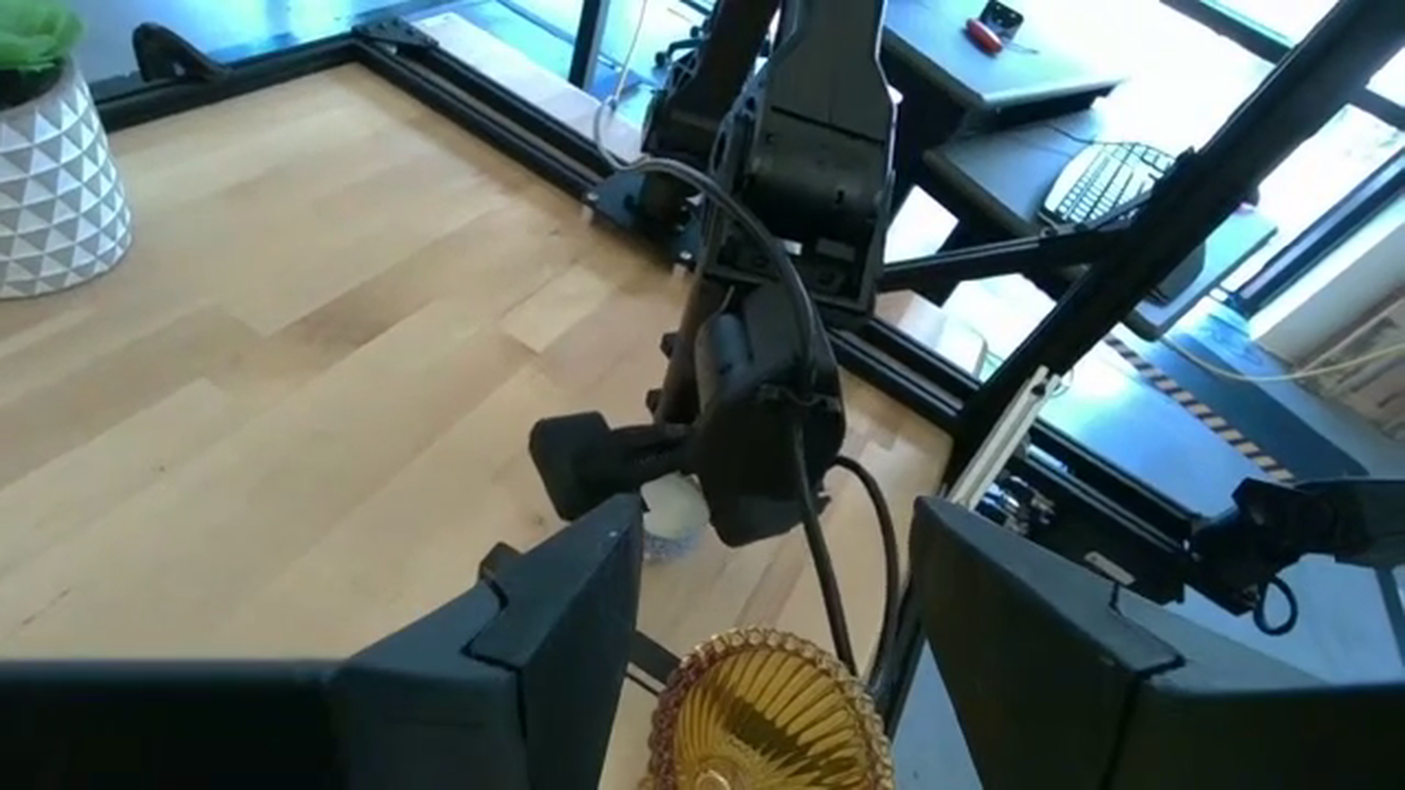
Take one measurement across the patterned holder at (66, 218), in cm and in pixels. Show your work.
True size ≈ 13.9 cm
Edge pixels: (65, 64), (65, 288)
Size in the image = 288 - 64 = 224 px
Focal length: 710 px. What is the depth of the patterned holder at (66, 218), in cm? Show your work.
Depth = focal length × true size / size in the image = 710 × 13.9 / 224 = 44.1 cm
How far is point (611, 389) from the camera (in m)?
0.56
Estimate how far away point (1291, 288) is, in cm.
291.4
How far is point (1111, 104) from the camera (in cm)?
126.6
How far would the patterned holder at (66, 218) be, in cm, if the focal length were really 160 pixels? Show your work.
Depth = focal length × true size / size in the image = 160 × 13.9 / 224 = 9.9 cm
